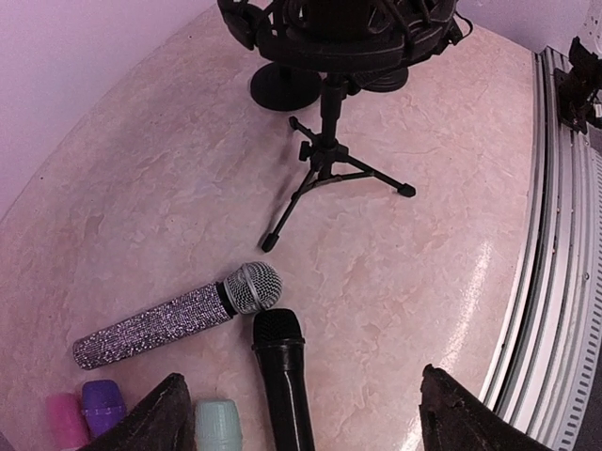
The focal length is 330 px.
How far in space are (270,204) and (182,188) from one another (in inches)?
4.61

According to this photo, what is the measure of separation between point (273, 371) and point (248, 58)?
19.27 inches

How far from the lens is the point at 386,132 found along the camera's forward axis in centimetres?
44.0

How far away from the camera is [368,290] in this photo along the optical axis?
34.5 centimetres

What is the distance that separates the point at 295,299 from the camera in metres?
0.342

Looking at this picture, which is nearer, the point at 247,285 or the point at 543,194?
the point at 247,285

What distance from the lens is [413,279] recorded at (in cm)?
34.9

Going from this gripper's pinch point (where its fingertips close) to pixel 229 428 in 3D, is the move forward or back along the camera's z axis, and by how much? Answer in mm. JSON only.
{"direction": "forward", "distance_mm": 159}

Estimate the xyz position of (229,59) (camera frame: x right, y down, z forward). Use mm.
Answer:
(-125, -290, 521)

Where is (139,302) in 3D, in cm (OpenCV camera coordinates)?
(-18.4, 8.6, 34.0)

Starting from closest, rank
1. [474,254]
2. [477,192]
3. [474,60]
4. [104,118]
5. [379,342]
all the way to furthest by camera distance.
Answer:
1. [379,342]
2. [474,254]
3. [477,192]
4. [104,118]
5. [474,60]

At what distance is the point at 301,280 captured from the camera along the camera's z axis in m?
0.351

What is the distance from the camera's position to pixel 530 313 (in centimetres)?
32.8

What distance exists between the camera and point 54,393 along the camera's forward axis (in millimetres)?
286

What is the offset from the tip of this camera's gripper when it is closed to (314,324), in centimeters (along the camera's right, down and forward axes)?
(1.2, 5.0, 23.6)

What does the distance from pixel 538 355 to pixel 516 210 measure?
19.3 centimetres

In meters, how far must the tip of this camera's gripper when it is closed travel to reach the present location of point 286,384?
0.197

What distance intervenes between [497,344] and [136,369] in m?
0.398

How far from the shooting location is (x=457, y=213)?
384mm

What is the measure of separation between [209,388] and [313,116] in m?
0.372

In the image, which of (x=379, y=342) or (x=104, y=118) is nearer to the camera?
(x=379, y=342)

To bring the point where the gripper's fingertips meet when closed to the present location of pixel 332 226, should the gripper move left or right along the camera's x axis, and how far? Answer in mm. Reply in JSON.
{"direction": "right", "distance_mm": 33}

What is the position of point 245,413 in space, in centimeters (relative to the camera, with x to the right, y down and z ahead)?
(-5.6, 18.6, 29.0)

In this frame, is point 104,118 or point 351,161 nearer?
point 351,161

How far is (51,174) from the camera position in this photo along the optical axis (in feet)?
1.393

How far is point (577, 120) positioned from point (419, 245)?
0.448 metres

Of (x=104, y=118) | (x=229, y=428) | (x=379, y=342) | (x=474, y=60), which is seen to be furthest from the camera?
(x=474, y=60)
